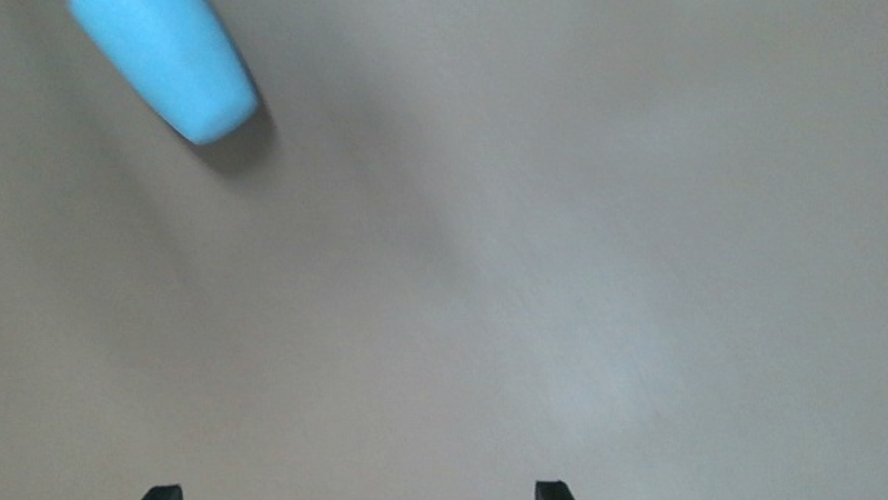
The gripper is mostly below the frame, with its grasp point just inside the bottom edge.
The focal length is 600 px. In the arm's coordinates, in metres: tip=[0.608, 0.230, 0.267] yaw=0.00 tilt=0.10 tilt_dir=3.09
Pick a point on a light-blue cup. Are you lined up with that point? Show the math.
Light-blue cup: pixel (139, 2)
Spot straight below the gripper: (420, 317)
Error right in the image ≈ -0.163 m
Error up in the image ≈ 0.202 m
Image right, in the arm's axes = (cos(yaw), sin(yaw)) = (cos(0.00), sin(0.00)) = (1.000, 0.000)
Image up, in the arm's axes = (-sin(yaw), cos(yaw)) = (0.000, 1.000)
Move = error right · image right + error up · image up = -0.163 · (1.000, 0.000) + 0.202 · (0.000, 1.000) = (-0.163, 0.202) m
Goal = tip + move = (0.608, 0.230) + (-0.163, 0.202) = (0.445, 0.432) m
Distance to move = √((-0.163)² + 0.202²) = 0.260 m
Lined up (within 0.02 m)? 0.260 ≥ 0.02, so no
